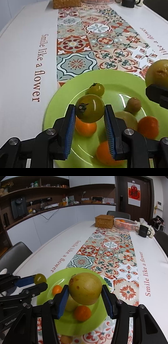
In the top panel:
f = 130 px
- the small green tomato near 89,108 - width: 26 mm
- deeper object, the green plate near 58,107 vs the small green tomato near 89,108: the green plate
